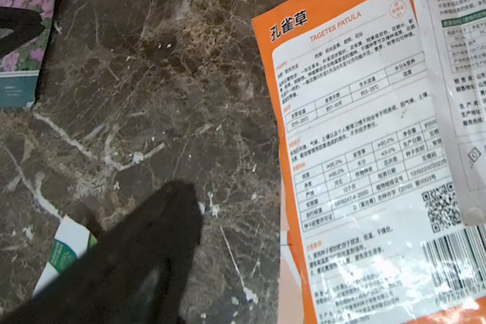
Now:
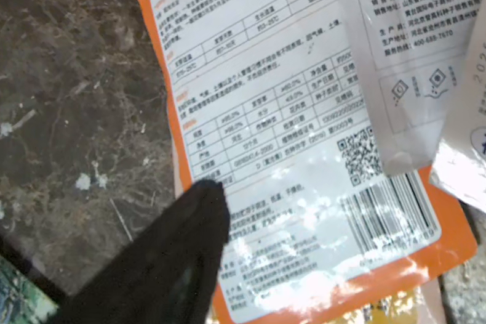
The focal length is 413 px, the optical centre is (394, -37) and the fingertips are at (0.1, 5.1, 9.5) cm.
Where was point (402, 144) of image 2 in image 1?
[476, 200]
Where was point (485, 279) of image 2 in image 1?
out of view
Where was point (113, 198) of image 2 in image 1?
[223, 226]
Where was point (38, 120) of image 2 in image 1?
[166, 152]
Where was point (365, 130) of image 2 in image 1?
[445, 186]
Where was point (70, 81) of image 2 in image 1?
[196, 122]
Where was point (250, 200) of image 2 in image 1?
[346, 236]
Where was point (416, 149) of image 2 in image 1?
out of view
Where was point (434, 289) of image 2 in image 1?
out of view
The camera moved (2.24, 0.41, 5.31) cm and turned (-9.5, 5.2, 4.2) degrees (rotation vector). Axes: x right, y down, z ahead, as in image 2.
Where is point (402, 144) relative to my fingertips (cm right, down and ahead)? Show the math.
Same point in image 1: (476, 200)
Lens distortion: small
Corrected for the turn = (476, 200) rotated by (9.5, -5.2, -4.2) degrees = (446, 109)
Disparity in x = 446 - 402 = 44 px
Pixels from centre = 446 - 394 = 52 px
Depth = (focal length · move right - pixels from centre · move ahead) / disparity = (413 · 2.24 - 52 · 5.31) / 44 = (925.12 - 276.12) / 44 = 649 / 44 = 14.8 cm
Right of the camera ≈ 0.3 cm
Down from the camera ≈ 6.0 cm
From the fingertips = (right, down, depth) - fingertips = (0.3, 6.0, 14.8) - (0.1, 5.1, 9.5) = (0.2, 0.9, 5.3) cm
Between the fingers? no
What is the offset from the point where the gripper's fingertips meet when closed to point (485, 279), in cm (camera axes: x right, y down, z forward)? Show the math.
Same point in image 1: out of view, so can't triangulate
Depth by eye ≈ 14.7 cm
Right of the camera ≈ 3.3 cm
Down from the camera ≈ 10.5 cm
From the fingertips = (right, down, depth) - fingertips = (3.3, 10.5, 14.7) - (0.1, 5.1, 9.5) = (3.2, 5.4, 5.2) cm
Between the fingers? no
